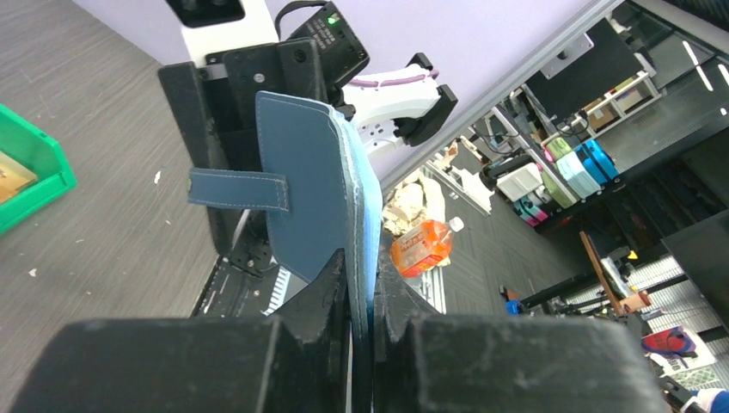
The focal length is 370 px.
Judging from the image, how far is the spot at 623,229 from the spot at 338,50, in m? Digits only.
5.283

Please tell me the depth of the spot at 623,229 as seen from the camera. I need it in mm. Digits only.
4495

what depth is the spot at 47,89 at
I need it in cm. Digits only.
58.4

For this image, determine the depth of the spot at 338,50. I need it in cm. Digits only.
30.4

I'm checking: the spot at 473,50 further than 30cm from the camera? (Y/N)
Y.

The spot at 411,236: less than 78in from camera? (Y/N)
Y.

